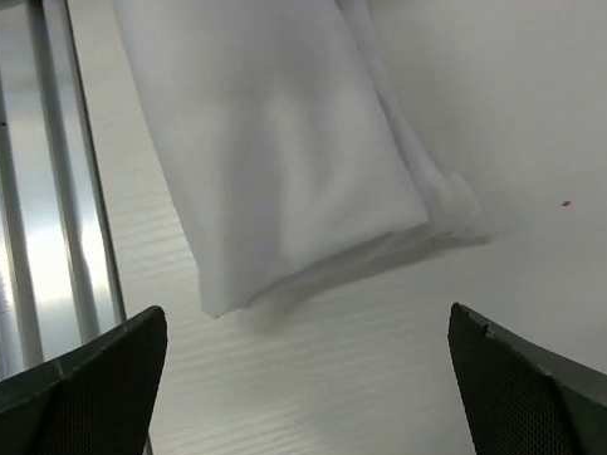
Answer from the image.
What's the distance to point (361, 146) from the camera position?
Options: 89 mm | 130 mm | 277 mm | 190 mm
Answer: 190 mm
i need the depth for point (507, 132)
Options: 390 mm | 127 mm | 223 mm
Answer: 223 mm
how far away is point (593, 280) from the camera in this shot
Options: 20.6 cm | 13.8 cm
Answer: 20.6 cm
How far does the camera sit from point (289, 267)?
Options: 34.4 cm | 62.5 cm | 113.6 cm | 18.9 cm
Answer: 18.9 cm
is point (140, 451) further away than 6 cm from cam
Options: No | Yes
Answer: Yes
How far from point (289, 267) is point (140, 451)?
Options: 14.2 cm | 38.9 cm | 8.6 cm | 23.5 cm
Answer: 8.6 cm
